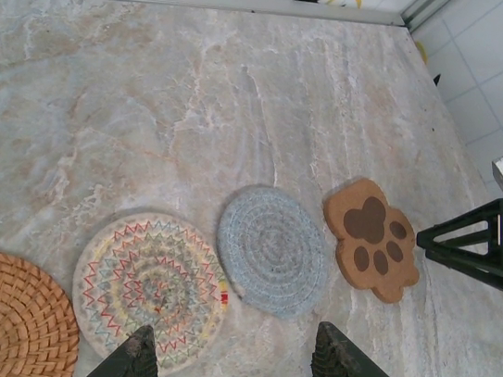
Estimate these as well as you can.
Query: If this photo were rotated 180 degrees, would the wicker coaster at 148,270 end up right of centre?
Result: yes
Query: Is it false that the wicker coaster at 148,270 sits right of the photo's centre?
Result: yes
